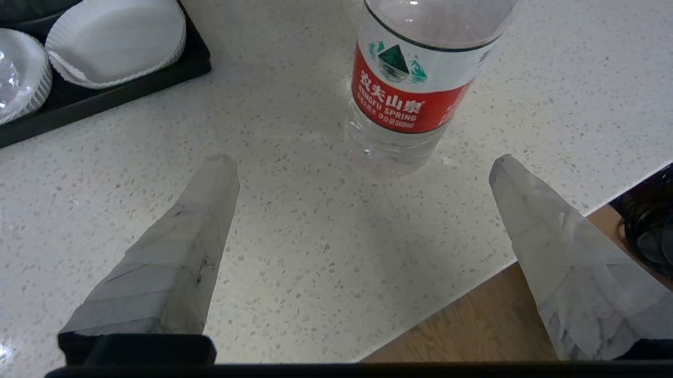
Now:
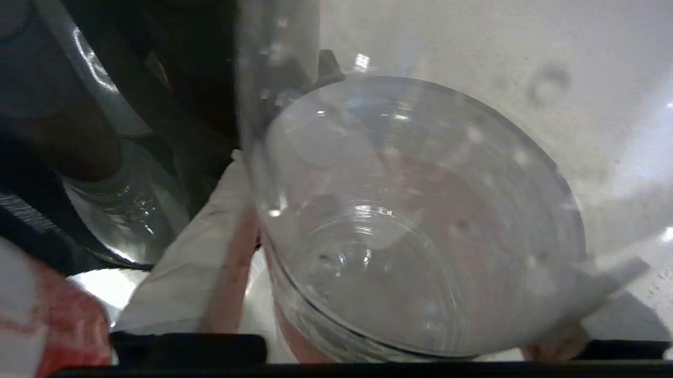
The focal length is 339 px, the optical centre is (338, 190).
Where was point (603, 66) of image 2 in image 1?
out of view
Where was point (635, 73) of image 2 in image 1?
out of view
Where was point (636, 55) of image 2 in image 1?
out of view
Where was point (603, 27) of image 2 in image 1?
out of view
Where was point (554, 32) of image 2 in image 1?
out of view
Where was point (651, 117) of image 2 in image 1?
out of view
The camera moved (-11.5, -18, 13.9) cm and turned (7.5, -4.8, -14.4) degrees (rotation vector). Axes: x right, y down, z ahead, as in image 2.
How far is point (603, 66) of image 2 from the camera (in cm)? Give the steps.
Match in image 1: out of view, so can't triangulate
Depth by eye: about 29.1 cm
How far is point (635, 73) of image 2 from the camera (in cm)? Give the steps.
Match in image 1: out of view, so can't triangulate
Depth by eye: about 29.0 cm
